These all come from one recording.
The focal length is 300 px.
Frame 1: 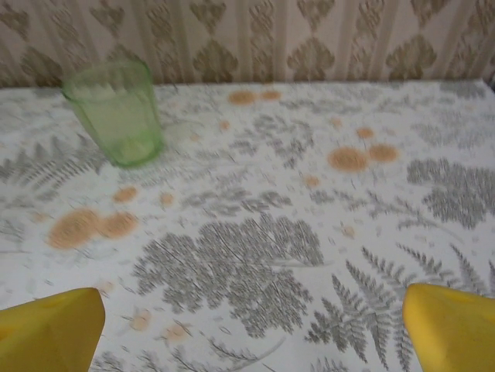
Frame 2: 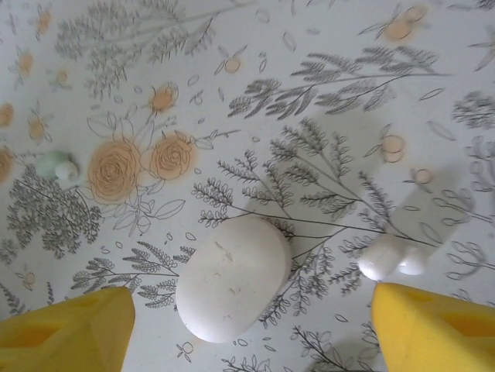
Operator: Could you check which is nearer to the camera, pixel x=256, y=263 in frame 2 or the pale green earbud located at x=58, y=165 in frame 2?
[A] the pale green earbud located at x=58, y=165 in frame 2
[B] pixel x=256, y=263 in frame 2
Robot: B
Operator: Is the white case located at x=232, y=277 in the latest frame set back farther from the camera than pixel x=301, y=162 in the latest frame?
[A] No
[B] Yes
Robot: A
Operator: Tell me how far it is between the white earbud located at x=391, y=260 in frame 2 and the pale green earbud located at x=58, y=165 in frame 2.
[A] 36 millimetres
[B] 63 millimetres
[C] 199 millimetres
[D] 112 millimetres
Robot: C
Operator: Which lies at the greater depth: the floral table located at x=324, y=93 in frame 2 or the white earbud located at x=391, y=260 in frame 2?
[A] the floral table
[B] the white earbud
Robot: A
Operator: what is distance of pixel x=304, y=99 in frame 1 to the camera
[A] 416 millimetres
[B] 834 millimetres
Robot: A
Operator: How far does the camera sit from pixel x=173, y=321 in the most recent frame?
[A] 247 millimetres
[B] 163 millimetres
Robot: B
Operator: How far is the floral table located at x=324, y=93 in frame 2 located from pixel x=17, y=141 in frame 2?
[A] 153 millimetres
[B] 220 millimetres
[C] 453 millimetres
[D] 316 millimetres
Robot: B
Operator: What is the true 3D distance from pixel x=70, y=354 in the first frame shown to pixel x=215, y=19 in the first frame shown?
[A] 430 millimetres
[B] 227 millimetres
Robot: A
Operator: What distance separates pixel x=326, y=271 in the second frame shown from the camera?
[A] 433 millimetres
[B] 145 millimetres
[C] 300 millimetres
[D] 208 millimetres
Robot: B
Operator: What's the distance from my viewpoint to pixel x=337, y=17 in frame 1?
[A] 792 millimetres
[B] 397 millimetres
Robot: B
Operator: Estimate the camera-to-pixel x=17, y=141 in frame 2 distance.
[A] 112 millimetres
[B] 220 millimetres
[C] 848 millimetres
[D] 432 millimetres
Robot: B
